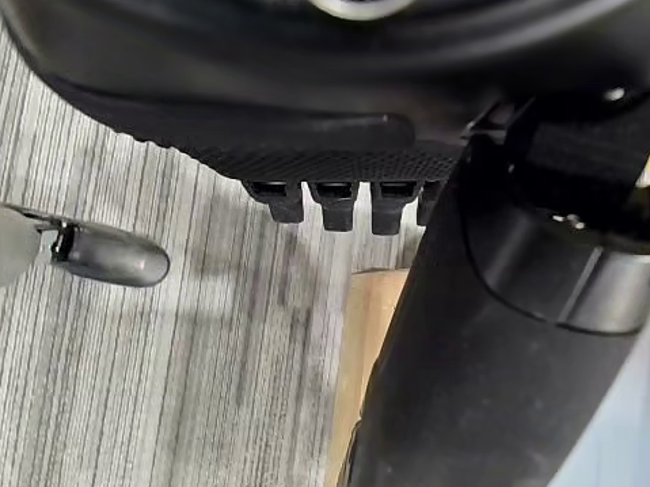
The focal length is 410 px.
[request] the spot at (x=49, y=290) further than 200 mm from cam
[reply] Yes
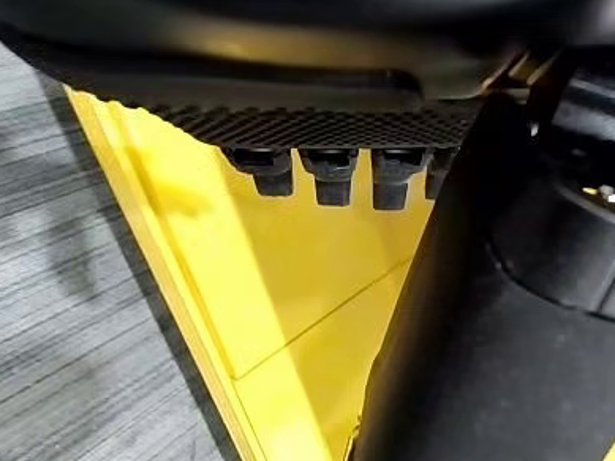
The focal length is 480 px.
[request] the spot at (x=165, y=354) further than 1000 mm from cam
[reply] No
